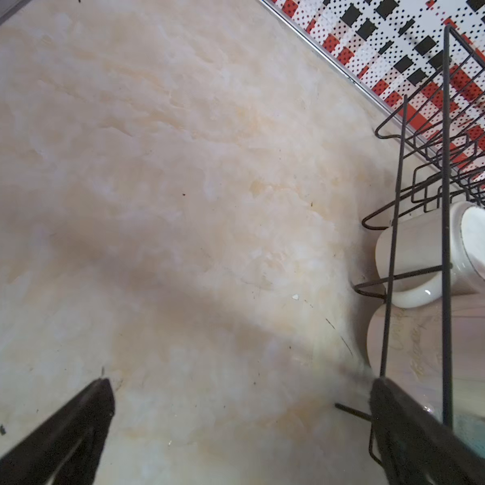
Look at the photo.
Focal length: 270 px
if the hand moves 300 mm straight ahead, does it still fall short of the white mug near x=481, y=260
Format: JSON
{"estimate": false}

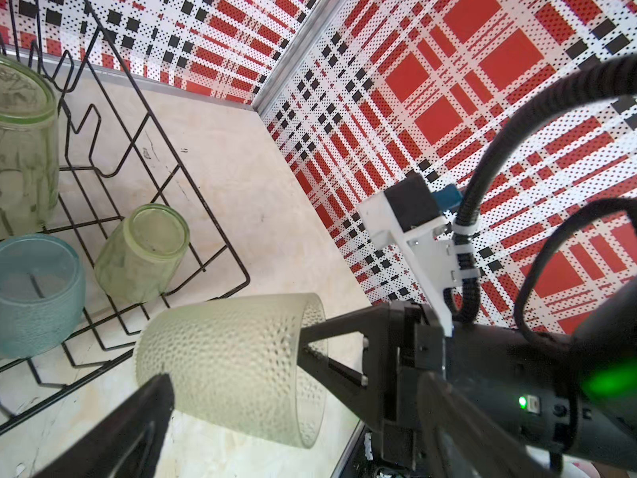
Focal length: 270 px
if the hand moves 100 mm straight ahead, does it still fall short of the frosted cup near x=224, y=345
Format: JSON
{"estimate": false}

